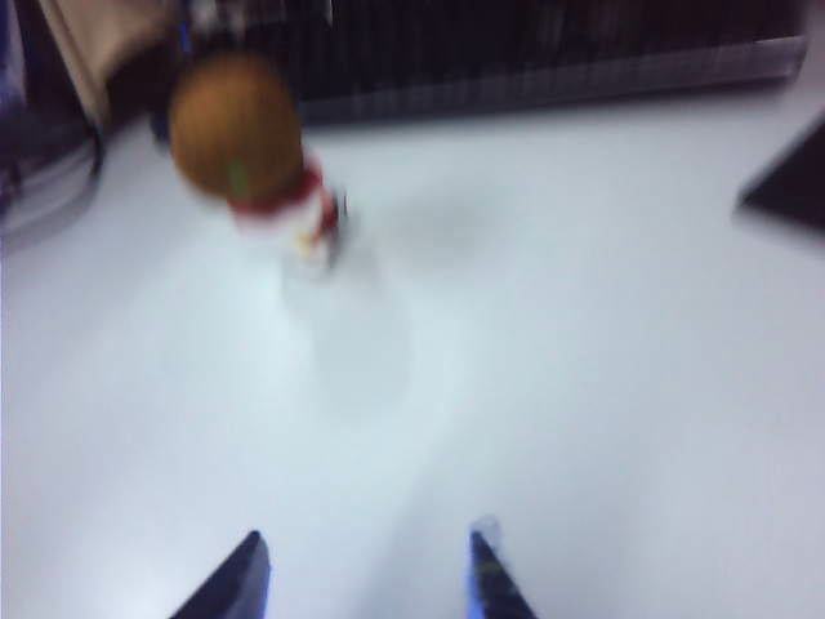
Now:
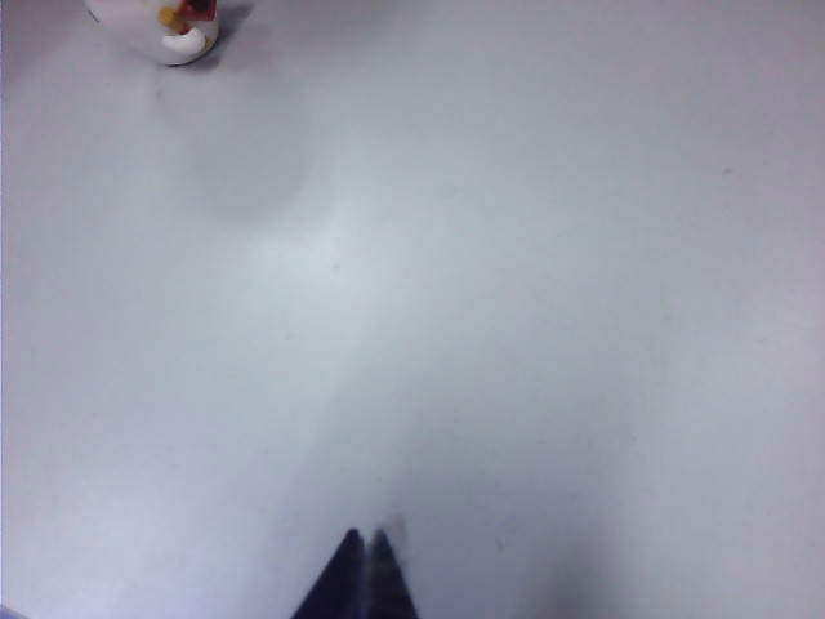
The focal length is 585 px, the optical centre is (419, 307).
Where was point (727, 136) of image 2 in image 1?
[777, 388]
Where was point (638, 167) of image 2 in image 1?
[701, 408]
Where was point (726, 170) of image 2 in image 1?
[777, 422]
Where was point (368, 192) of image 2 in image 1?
[466, 402]
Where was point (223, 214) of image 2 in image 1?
[343, 407]
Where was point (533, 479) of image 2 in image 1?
out of view
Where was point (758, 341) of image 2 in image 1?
[806, 589]
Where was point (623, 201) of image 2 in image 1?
[688, 440]
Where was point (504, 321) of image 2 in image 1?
[588, 544]
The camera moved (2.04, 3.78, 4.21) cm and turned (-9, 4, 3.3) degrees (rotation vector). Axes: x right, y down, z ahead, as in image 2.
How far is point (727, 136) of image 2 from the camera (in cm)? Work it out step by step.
Match in image 1: (777, 388)
Lens distortion: small
Corrected for the turn = (777, 388) rotated by (9, -4, -3.3) degrees = (722, 276)
Shift in y = 276 - 136 = 140 px
Pixels from centre = 276 - 307 = -31 px
Depth = (focal length · move down - pixels from centre · move ahead) / shift = (585 · 3.78 - (-31) · 4.21) / 140 = (2211.3 - (-130.51)) / 140 = 2341.81 / 140 = 16.7 cm
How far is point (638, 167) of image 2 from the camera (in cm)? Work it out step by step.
Match in image 1: (701, 408)
Lens distortion: small
Corrected for the turn = (701, 408) rotated by (9, -4, -3.3) degrees = (652, 299)
Shift in y = 299 - 167 = 132 px
Pixels from centre = 299 - 307 = -8 px
Depth = (focal length · move down - pixels from centre · move ahead) / shift = (585 · 3.78 - (-8) · 4.21) / 132 = (2211.3 - (-33.68)) / 132 = 2244.98 / 132 = 17.0 cm
